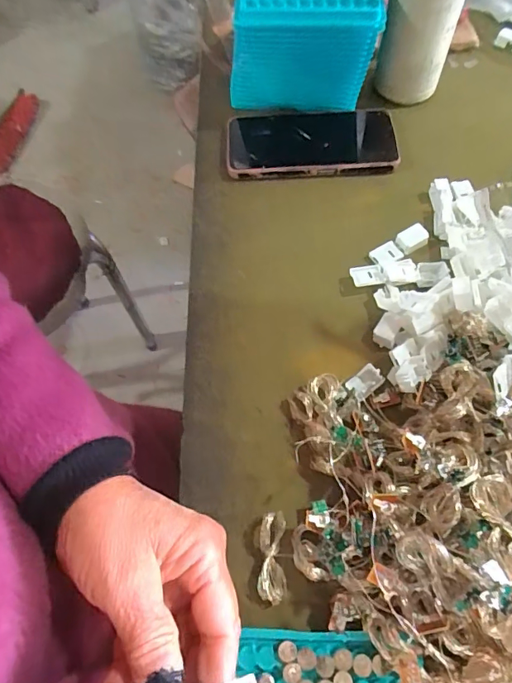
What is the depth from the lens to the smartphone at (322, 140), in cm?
46.1
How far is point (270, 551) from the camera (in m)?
0.297
